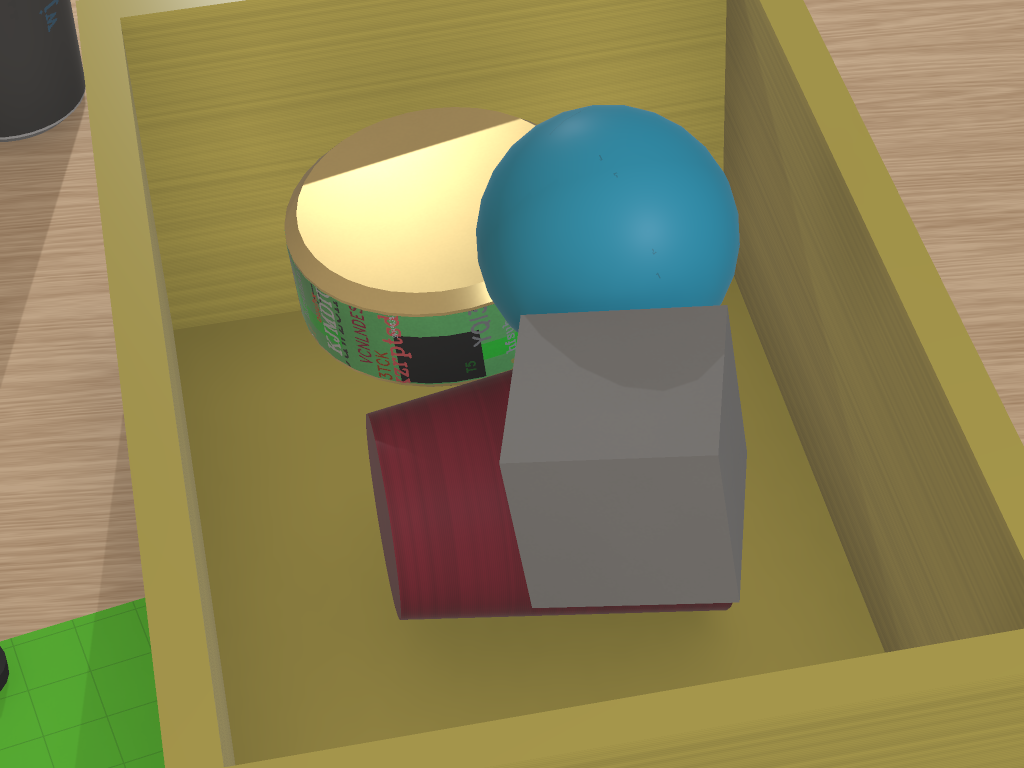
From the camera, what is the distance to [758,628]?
2.308 feet

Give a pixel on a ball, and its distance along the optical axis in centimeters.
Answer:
(606,218), 62.0 centimeters

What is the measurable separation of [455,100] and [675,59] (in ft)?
0.221

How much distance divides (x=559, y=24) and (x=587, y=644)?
185 millimetres

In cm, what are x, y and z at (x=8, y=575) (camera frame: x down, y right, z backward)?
(5.5, -14.4, -73.6)

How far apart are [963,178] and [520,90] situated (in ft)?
0.559

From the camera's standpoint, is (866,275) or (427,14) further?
(427,14)

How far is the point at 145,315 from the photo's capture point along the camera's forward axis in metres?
0.631

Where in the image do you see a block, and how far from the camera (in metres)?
[626, 457], 0.583 metres

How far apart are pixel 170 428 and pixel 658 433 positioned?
114 millimetres

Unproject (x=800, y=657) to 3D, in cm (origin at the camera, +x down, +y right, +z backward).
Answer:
(7.4, 7.8, -69.5)

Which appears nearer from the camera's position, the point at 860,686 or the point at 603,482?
the point at 860,686

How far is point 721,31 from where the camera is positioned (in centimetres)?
76.9

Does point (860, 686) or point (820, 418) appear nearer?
point (860, 686)

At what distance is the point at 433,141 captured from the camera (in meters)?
0.720

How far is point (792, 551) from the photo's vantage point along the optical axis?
72.4 cm

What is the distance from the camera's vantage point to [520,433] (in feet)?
1.949

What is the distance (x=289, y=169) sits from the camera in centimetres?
77.3

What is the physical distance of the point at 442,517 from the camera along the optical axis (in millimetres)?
657
